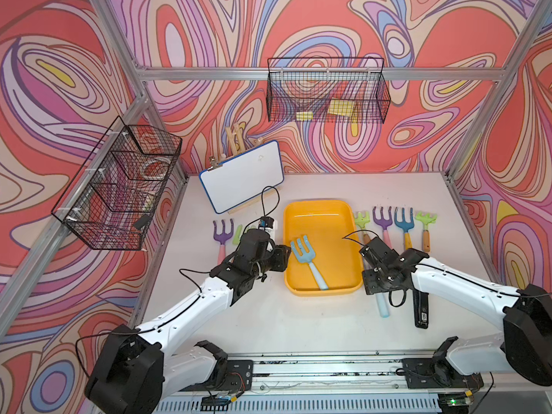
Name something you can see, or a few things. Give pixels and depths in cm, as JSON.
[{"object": "blue framed whiteboard", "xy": [232, 182], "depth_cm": 93.3}, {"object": "wooden easel stand", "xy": [234, 142], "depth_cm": 92.8}]
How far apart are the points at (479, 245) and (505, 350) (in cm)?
69.3
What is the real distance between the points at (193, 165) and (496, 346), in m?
1.178
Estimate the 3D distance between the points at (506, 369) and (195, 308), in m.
0.571
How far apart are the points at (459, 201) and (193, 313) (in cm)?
111.9
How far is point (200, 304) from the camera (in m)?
0.519
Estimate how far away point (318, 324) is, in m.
0.840
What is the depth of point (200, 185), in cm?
92.8
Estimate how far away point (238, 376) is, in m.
0.743
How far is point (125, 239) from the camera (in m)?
0.669
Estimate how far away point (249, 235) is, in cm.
64.5
